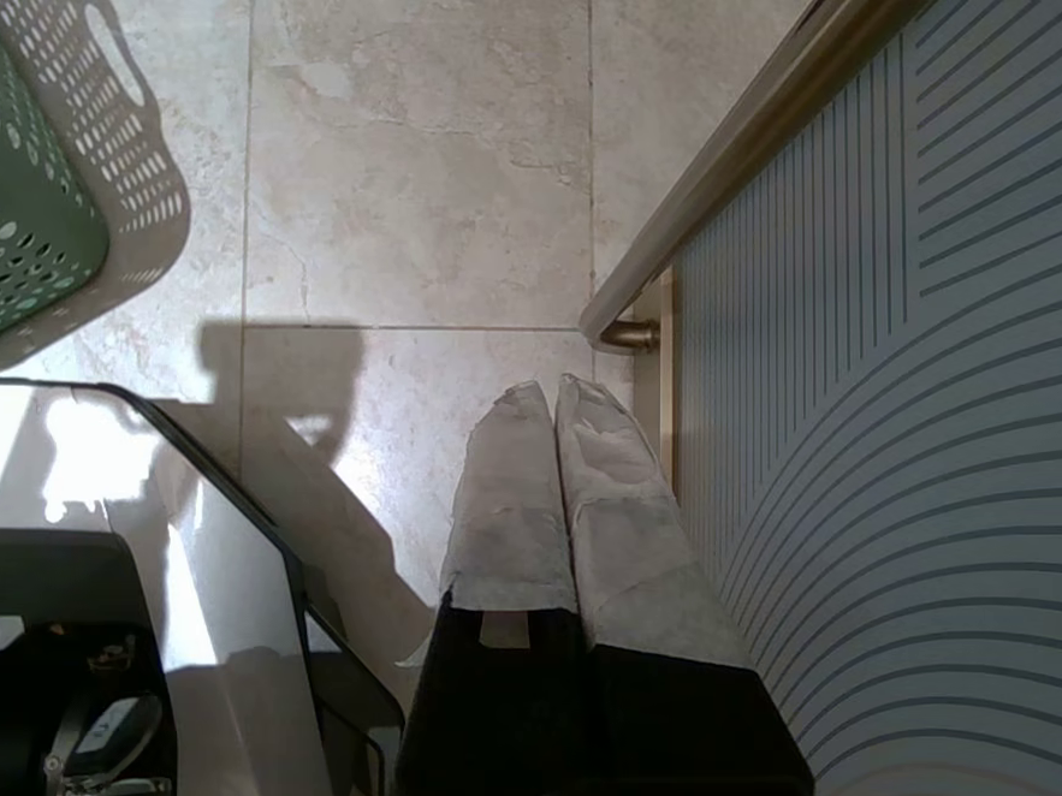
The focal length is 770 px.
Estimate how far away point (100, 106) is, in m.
0.730
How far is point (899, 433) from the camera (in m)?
0.311
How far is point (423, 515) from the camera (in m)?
0.721
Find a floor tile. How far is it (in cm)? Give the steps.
Location: (422, 97)
Edges: (250, 163), (588, 163)
Apparent size = 588 − 250 = 338 px
True size ≈ 32.2 cm
Depth = focal length × true size ÷ apparent size = 770 × 32.2 ÷ 338 = 73.4 cm
